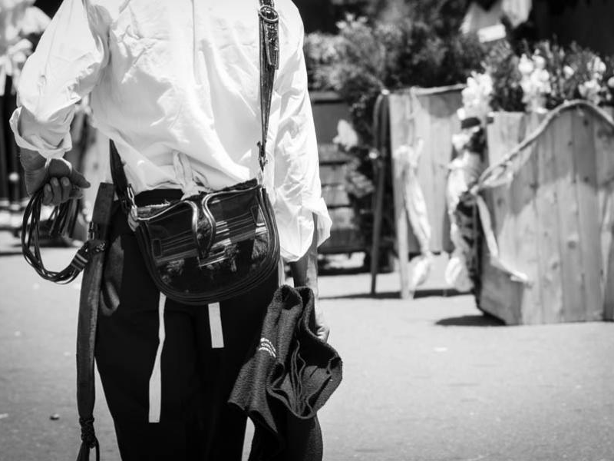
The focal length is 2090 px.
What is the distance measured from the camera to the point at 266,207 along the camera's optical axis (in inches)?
209

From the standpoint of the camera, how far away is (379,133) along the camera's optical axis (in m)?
16.8

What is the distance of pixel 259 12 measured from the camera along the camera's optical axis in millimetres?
5262

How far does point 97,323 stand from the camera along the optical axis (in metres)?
5.33

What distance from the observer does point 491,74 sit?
13.7m

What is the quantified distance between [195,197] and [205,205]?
0.14ft

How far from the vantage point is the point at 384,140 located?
54.3 feet

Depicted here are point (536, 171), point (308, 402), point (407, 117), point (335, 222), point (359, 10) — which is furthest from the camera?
point (359, 10)

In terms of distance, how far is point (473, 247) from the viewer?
1384 cm

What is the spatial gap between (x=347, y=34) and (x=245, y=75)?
39.6 feet

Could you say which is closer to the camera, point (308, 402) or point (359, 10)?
point (308, 402)

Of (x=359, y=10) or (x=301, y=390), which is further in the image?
(x=359, y=10)

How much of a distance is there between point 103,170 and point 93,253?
1.11 feet

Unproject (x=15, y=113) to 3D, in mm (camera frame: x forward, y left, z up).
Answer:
(5076, 705, 284)

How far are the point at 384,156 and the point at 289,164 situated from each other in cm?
1108

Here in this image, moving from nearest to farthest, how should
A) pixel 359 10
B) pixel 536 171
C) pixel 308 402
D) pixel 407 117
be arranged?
pixel 308 402
pixel 536 171
pixel 407 117
pixel 359 10

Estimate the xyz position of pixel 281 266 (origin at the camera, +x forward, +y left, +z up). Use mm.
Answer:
(5516, 68, -94)

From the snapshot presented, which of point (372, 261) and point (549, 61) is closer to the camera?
point (549, 61)

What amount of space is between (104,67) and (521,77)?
8.51m

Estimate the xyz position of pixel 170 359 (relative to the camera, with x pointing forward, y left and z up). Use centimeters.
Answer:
(524, 34, -32)

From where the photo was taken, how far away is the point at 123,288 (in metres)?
5.29

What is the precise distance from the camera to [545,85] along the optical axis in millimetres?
13267

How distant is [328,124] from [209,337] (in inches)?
555
